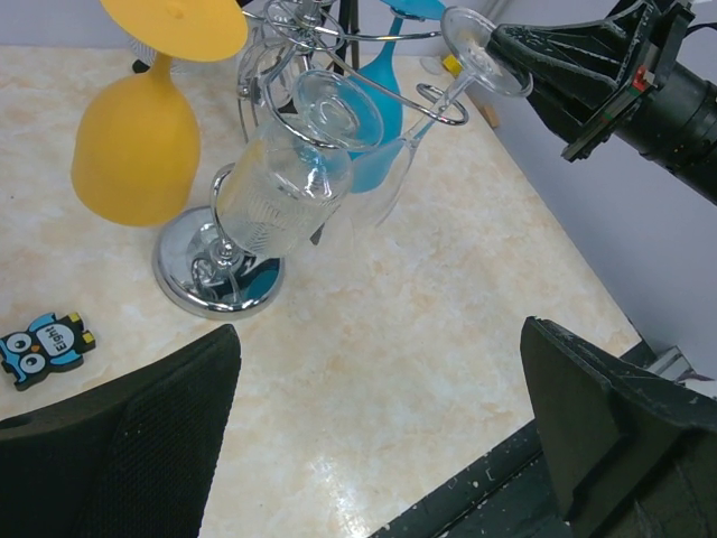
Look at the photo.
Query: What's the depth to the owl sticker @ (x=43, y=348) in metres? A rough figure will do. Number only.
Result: 0.45
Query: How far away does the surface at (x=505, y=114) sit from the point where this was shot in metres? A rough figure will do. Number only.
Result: 1.02
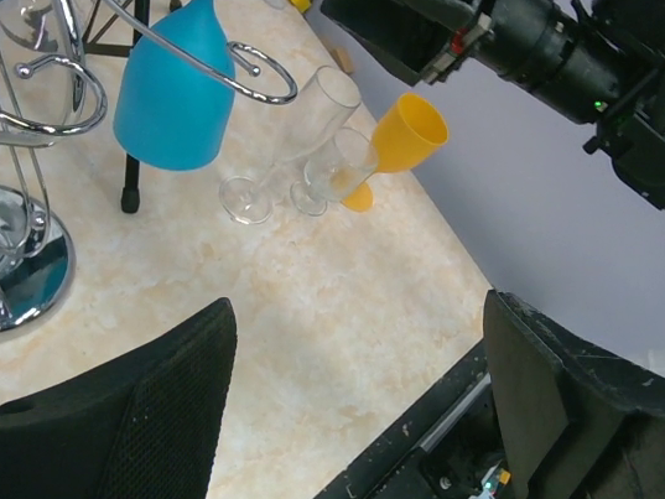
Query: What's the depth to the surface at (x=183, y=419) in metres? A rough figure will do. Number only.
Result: 0.11
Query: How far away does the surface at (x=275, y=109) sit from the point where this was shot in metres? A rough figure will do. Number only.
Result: 0.79
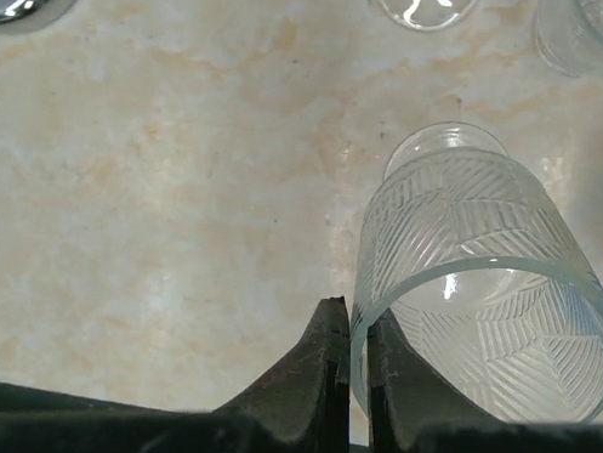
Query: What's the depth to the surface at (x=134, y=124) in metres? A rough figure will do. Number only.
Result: 0.38
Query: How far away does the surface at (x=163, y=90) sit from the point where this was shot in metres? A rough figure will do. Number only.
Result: 0.37
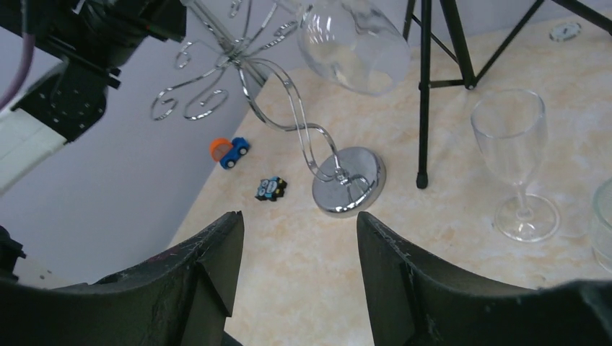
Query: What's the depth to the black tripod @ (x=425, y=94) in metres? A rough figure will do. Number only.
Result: 0.44
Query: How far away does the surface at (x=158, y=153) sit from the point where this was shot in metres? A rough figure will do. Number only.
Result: 0.85
